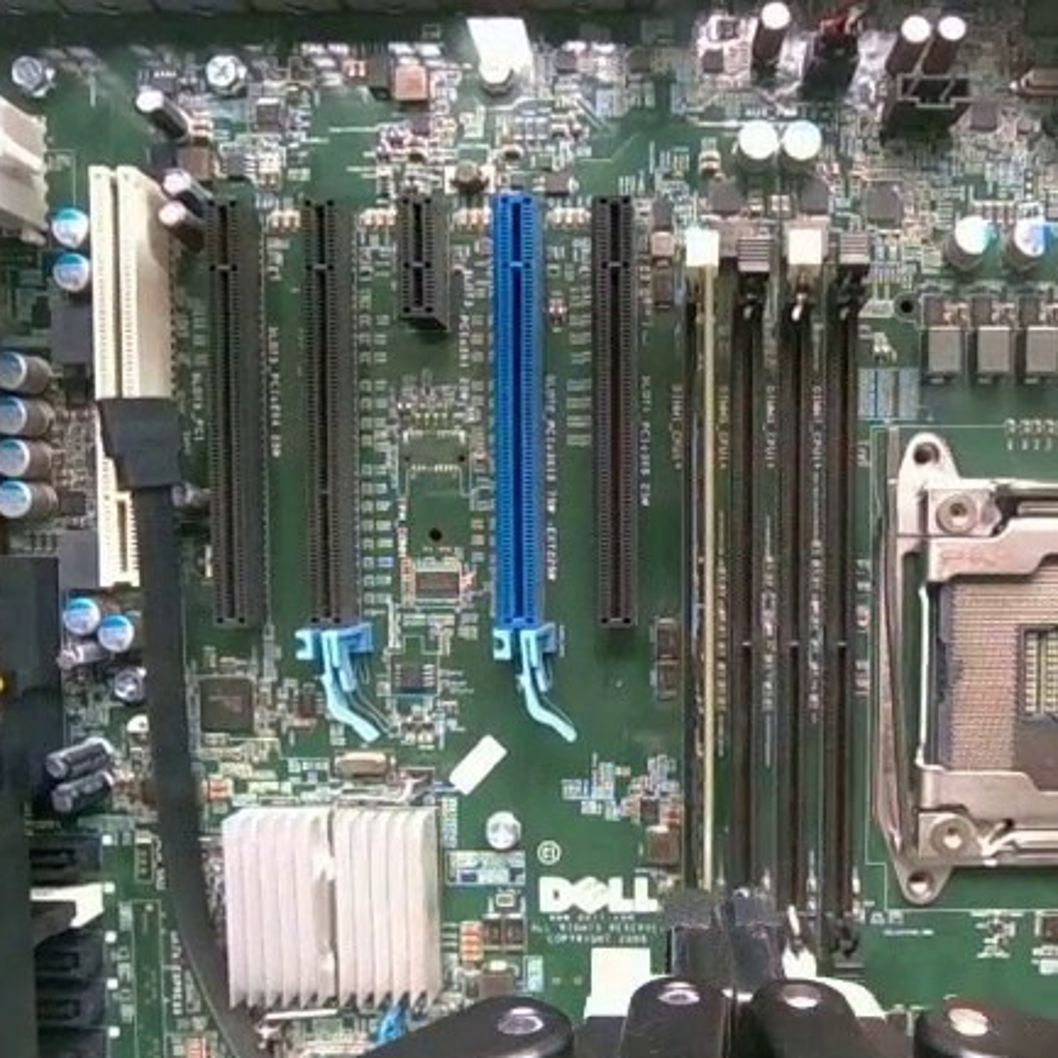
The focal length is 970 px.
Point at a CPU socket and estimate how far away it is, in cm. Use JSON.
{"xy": [1051, 616], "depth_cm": 20.8}
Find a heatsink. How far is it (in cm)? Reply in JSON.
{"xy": [331, 890], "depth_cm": 20.7}
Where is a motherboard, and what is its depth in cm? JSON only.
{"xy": [514, 401], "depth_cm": 20.2}
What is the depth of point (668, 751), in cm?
21.3
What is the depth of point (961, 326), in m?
0.207
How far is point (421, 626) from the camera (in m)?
0.212
